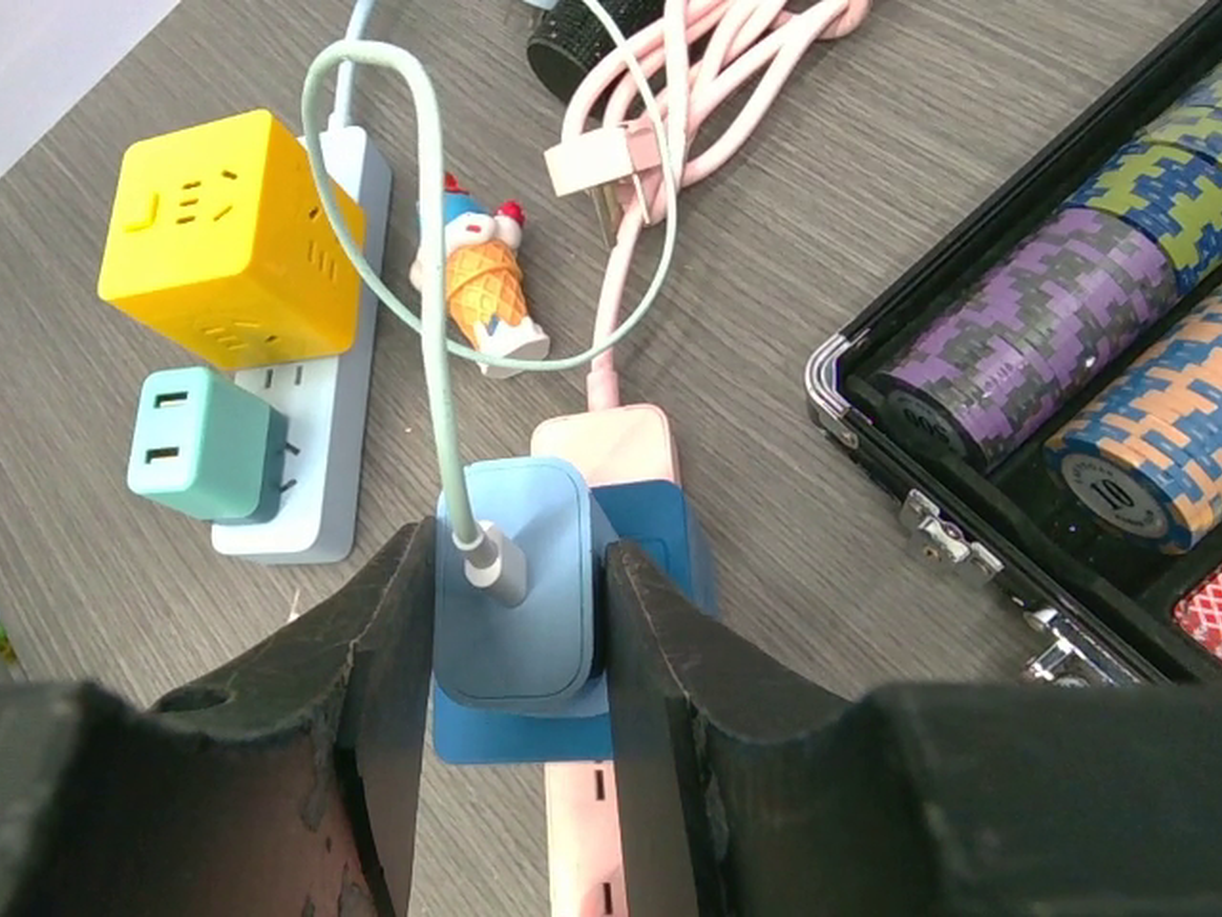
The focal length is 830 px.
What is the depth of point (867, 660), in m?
0.237
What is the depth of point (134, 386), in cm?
35.8
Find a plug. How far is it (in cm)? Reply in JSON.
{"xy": [210, 447], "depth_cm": 24.9}
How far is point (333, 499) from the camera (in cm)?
28.4
